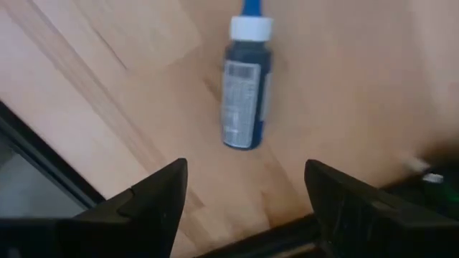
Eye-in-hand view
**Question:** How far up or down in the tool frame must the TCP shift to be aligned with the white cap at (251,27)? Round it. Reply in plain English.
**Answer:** The up/down offset of the white cap at (251,27) from the tool axis, in the gripper frame, is 6 cm up.

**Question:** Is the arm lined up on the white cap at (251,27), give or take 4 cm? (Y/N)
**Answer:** N

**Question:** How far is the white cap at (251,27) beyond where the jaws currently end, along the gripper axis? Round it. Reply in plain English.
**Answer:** Depth-wise, along the approach, the white cap at (251,27) lies in front of the fingers by 5 cm.

